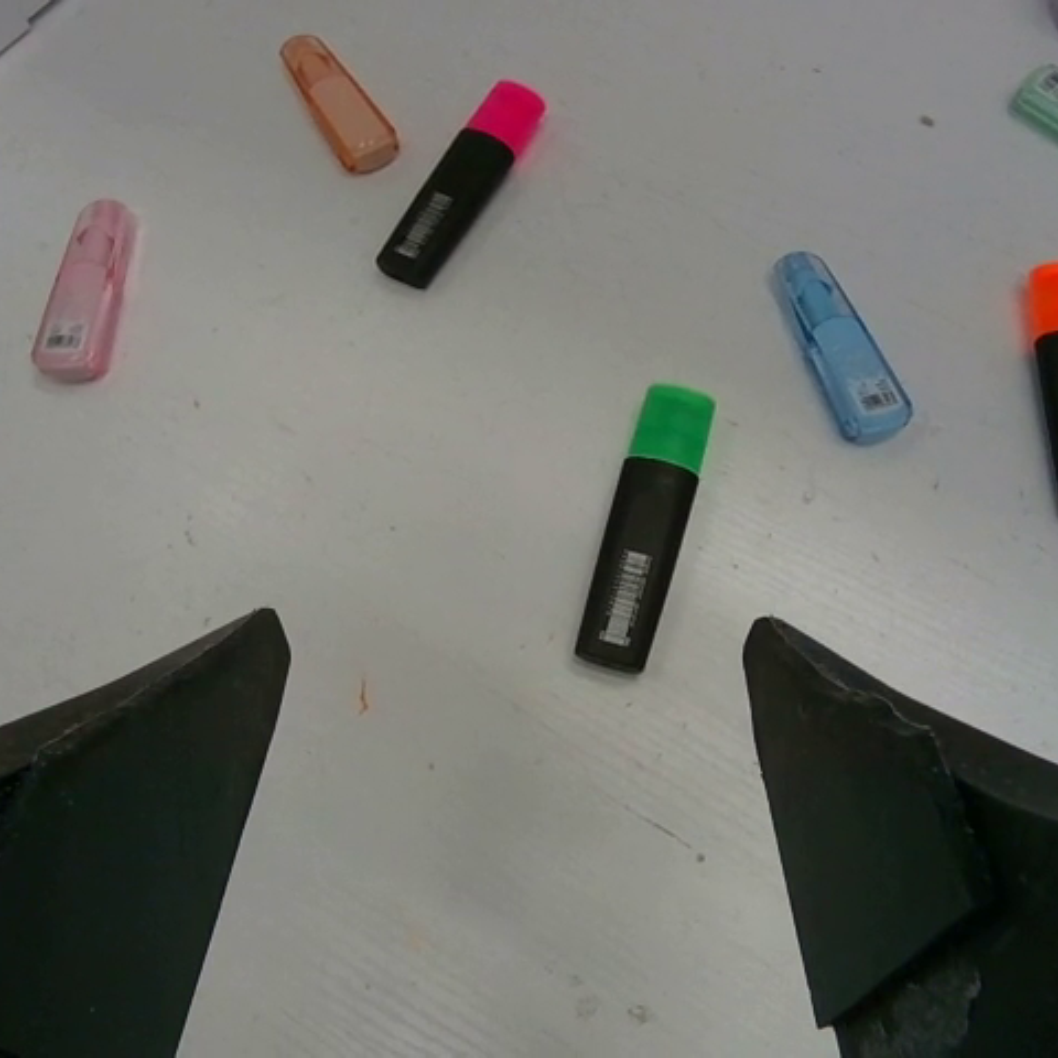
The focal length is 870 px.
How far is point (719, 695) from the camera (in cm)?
28.7
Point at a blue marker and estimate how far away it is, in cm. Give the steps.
Pixel: (865, 395)
Opposite edges: (807, 361), (866, 332)
Size in the image = sqrt((866 - 807)**2 + (361 - 332)**2) = 66 px
Real size ~ 2.5 cm
Depth = focal length * real size / size in the image = 870 * 2.5 / 66 = 33.0 cm
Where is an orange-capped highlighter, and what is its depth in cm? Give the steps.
Pixel: (360, 133)
Opposite edges: (314, 116), (361, 87)
Size in the image = sqrt((361 - 314)**2 + (116 - 87)**2) = 55 px
Real size ~ 2.4 cm
Depth = focal length * real size / size in the image = 870 * 2.4 / 55 = 38.0 cm
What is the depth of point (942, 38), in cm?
39.8
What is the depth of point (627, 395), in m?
0.331
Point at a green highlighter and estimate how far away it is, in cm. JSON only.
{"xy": [1056, 100], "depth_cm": 36.6}
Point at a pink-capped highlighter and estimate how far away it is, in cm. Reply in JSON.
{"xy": [76, 336], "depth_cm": 33.2}
